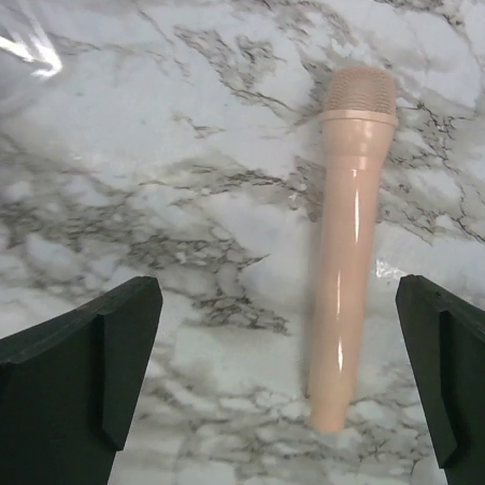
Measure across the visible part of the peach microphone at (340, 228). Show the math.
Physical size ≈ 24.1 cm
Opposite edges: (310, 418), (367, 66)
Size in the image = √((367 − 310)² + (418 − 66)²) = 357 px
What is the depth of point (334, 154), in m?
0.27
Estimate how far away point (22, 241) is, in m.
0.27
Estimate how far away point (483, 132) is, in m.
0.31
